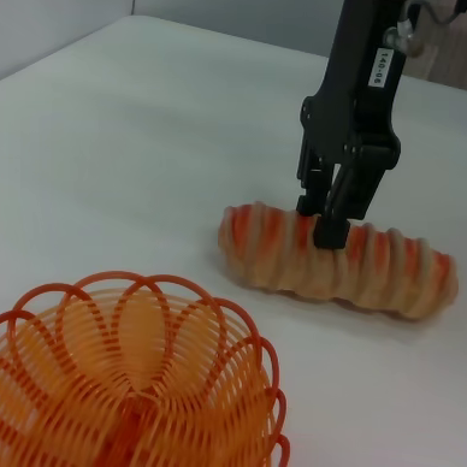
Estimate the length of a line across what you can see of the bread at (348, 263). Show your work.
Real size ≈ 13.6 cm
Edge pixels: (218, 237), (457, 286)
Apparent size = √((457 - 218)² + (286 - 237)²) = 244 px
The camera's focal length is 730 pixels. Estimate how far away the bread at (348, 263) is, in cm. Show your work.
Depth = focal length × real size / apparent size = 730 × 13.6 / 244 = 40.7 cm
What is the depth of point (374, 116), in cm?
37.8
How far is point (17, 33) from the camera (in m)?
0.675
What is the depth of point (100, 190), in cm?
52.2
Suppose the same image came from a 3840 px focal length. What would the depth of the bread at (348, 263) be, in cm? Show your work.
Depth = focal length × real size / apparent size = 3840 × 13.6 / 244 = 214.0 cm
